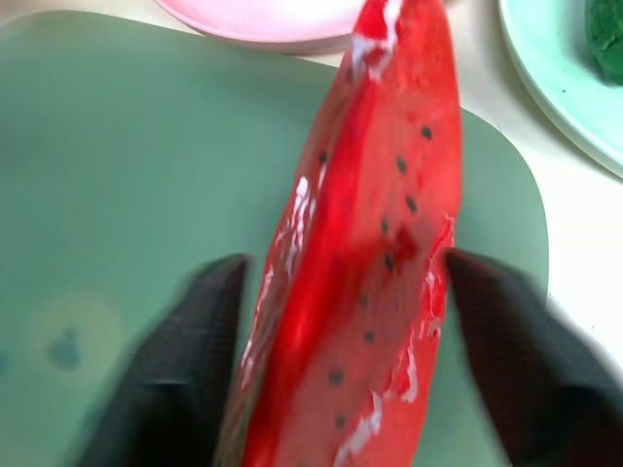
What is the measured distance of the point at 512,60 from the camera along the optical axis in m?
0.165

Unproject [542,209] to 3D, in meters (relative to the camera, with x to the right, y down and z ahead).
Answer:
(0.091, -0.009, 0.146)

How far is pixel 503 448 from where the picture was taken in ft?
0.239

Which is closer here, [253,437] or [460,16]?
[253,437]

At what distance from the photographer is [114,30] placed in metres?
0.202

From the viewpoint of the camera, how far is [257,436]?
0.228ft

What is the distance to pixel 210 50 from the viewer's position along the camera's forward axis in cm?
18.7

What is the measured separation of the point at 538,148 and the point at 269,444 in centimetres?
15.4

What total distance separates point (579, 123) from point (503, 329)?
12.3cm

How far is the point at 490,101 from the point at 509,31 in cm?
2.9

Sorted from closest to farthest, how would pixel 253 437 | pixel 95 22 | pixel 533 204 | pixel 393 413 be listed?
pixel 253 437 → pixel 393 413 → pixel 533 204 → pixel 95 22

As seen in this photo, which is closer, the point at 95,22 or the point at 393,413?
the point at 393,413

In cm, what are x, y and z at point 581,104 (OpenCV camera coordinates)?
(11.3, -5.3, 15.5)

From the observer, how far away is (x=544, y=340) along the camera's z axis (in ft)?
0.214

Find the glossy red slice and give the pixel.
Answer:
[381,244]

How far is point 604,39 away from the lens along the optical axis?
6.10 inches

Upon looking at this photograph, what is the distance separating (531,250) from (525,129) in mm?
54

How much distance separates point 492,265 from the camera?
3.31 inches
